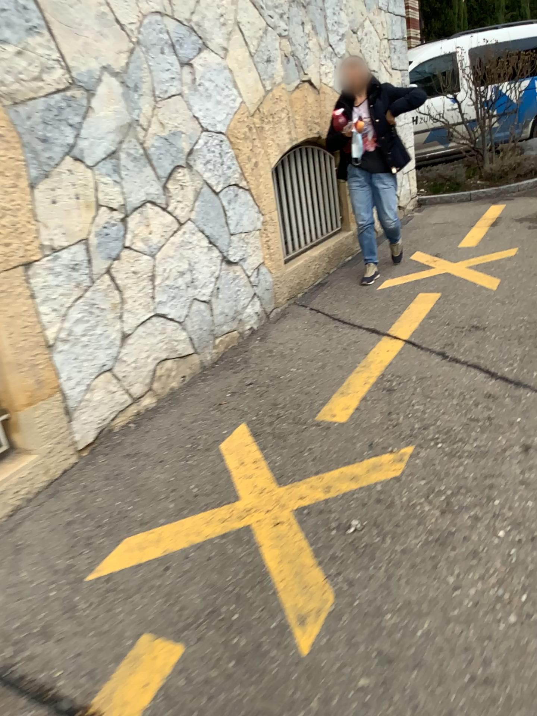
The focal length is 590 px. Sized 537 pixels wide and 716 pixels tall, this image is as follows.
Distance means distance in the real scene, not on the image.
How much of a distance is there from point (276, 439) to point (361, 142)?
8.20ft

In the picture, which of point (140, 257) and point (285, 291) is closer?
point (140, 257)

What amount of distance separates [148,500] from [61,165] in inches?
55.5

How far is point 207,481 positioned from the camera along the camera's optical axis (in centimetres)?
233

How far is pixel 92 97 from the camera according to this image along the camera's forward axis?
2557 mm

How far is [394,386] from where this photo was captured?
2805mm

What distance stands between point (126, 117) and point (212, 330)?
1238 mm

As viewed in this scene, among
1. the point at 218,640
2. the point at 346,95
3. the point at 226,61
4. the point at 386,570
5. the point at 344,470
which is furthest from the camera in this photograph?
the point at 346,95

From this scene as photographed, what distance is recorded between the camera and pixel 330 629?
5.18 ft

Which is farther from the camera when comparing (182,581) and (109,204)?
(109,204)

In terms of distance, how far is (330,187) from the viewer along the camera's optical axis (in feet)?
16.3

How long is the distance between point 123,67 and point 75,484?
1864 millimetres

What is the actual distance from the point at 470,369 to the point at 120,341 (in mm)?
1680

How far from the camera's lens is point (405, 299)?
3.97 meters

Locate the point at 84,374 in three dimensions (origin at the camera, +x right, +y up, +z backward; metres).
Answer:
(-0.80, -0.11, -2.59)

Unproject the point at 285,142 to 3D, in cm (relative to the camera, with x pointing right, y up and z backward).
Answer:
(13, 146, -415)

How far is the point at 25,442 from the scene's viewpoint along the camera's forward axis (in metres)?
2.36

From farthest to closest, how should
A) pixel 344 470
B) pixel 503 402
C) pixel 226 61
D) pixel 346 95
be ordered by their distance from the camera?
pixel 346 95
pixel 226 61
pixel 503 402
pixel 344 470

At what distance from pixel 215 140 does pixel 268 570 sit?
246 centimetres

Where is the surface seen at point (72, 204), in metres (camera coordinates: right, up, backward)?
(-0.82, 0.62, -2.50)

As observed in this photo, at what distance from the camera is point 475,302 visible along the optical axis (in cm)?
372

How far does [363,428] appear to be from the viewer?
8.20ft

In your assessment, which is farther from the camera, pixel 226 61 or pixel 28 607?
pixel 226 61
